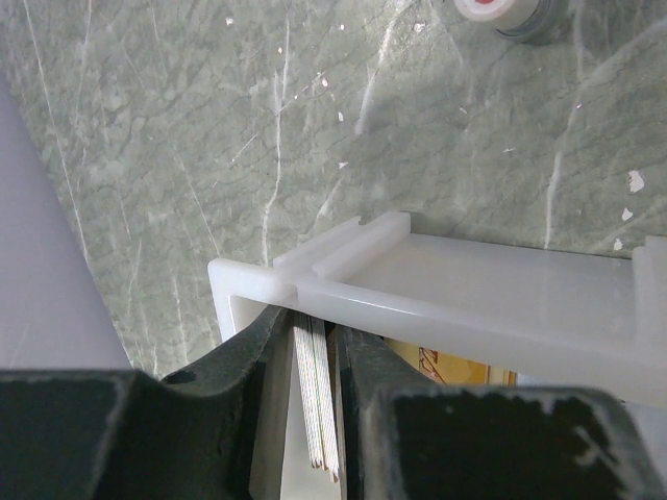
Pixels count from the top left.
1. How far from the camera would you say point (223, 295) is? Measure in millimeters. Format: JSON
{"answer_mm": 134}
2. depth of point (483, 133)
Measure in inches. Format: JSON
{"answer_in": 5.8}
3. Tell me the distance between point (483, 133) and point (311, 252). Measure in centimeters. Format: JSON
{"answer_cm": 7.7}
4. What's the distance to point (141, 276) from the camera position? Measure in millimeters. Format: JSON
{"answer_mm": 325}
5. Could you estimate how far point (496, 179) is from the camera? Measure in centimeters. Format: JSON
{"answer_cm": 15.1}
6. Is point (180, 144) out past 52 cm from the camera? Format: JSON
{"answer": false}
